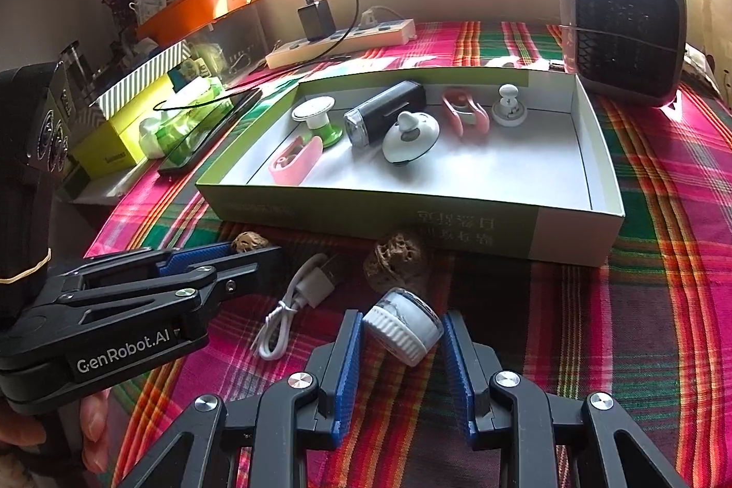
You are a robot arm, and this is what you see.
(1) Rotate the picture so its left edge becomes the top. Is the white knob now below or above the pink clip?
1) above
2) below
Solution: 2
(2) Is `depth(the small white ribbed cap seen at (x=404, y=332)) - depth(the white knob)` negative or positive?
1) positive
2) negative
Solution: 2
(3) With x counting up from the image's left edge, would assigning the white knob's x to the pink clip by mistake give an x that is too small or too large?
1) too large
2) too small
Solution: 1
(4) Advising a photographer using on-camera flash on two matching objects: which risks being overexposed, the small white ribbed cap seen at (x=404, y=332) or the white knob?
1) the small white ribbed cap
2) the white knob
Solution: 1
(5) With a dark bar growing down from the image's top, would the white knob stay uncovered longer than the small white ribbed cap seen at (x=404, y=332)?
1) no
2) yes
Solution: 1
